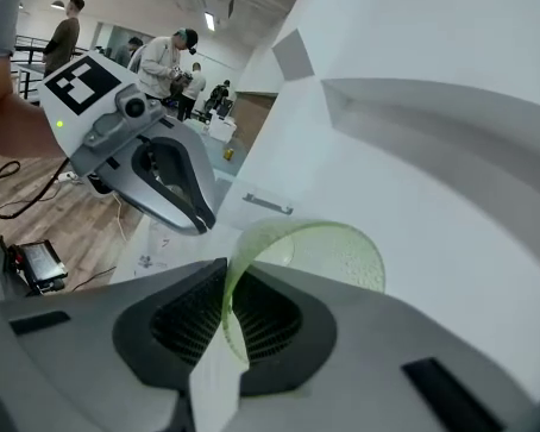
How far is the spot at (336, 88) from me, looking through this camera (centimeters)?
62.0 centimeters.

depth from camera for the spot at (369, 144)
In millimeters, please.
563 millimeters.

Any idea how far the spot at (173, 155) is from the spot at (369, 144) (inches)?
24.7 inches.

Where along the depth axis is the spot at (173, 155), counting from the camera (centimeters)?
14.2 centimeters.

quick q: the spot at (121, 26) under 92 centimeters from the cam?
Nope.

